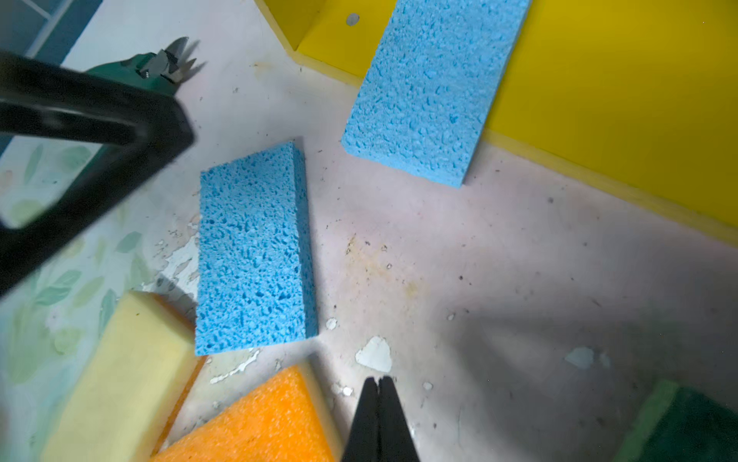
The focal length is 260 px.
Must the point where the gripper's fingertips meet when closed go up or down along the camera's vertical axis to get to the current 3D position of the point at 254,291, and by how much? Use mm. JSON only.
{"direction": "up", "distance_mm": 22}

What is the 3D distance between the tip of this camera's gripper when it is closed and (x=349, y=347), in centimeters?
6.0

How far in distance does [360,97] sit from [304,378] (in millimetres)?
151

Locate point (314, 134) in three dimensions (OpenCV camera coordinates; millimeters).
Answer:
(-44, -73, 190)

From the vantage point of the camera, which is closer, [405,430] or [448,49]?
[405,430]

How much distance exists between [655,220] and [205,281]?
25.4cm

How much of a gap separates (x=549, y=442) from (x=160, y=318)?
0.750 ft

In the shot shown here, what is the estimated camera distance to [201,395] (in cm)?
17.0

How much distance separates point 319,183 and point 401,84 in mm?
78

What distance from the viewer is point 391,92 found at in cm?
14.7

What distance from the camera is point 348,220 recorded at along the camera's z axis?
0.554 feet

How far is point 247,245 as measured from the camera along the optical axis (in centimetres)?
16.7

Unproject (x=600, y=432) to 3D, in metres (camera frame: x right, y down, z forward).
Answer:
(0.101, 0.080, 0.116)

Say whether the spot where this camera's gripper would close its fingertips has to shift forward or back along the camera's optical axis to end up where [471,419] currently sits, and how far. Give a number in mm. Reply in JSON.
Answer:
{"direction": "forward", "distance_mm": 35}

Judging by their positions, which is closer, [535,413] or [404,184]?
[535,413]

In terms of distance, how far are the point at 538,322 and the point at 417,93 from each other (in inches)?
5.08

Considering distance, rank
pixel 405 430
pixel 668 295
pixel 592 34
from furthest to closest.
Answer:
pixel 592 34
pixel 668 295
pixel 405 430

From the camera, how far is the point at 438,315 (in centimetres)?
14.3

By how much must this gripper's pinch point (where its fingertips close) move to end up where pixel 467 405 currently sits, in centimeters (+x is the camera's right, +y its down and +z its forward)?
(4.8, 2.7, 3.7)

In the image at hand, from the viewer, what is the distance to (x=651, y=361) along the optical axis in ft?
0.38

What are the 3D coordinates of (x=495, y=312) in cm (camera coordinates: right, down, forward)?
(6.3, 3.5, 13.6)

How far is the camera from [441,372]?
0.450ft

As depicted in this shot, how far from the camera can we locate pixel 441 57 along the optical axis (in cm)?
14.4

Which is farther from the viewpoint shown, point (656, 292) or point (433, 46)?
point (433, 46)

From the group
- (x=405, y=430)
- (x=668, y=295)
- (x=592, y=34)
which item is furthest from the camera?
(x=592, y=34)

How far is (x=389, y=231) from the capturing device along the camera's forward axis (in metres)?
0.16

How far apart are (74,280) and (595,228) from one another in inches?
15.15
